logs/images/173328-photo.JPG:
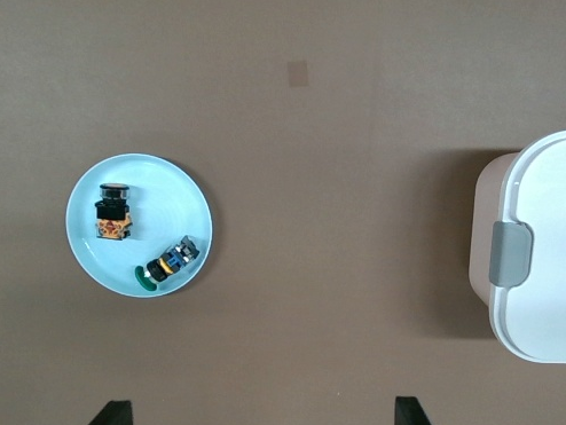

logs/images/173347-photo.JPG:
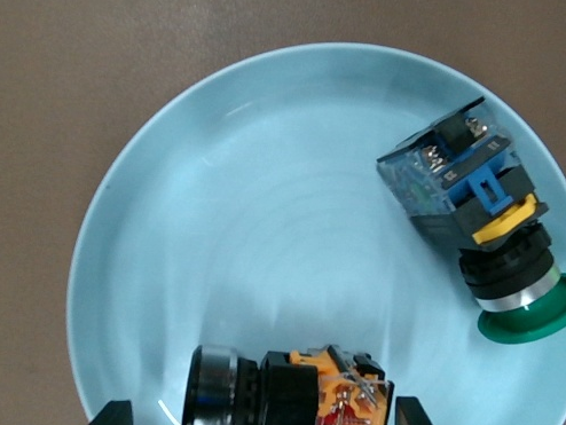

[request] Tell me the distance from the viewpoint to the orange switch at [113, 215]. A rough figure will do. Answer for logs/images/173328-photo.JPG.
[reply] 22 inches
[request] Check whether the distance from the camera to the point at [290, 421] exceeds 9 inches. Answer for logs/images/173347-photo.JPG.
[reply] nope
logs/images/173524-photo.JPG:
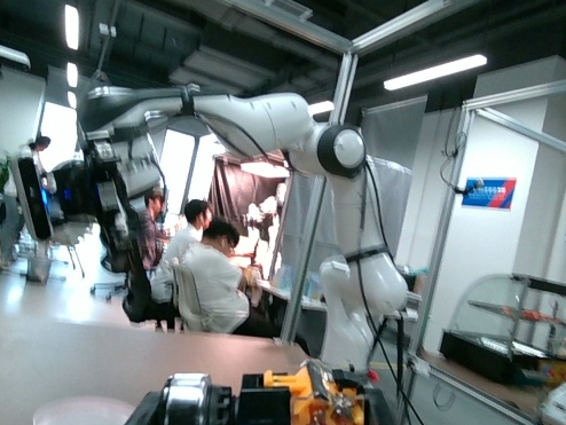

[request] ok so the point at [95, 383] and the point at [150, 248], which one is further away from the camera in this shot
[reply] the point at [95, 383]
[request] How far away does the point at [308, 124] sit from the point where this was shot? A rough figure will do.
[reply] 33 inches
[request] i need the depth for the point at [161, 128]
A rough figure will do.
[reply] 28 inches
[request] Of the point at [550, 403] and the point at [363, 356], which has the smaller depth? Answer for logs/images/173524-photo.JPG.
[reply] the point at [363, 356]
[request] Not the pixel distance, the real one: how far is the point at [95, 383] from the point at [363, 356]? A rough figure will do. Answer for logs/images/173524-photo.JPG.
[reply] 24 inches
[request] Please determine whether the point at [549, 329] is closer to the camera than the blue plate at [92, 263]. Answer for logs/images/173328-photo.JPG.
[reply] yep
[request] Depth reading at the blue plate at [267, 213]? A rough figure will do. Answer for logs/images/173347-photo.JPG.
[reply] 7 inches
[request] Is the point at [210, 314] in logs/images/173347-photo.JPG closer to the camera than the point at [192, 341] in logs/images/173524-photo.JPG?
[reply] yep
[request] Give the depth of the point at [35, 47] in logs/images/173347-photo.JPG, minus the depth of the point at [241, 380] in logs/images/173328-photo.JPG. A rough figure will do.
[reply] -18 inches
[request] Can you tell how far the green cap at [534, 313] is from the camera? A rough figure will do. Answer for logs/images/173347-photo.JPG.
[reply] 6 inches
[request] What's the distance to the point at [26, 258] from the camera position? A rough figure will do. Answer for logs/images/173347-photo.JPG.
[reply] 6 inches
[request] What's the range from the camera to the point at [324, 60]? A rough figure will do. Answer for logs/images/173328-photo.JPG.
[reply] 22 inches
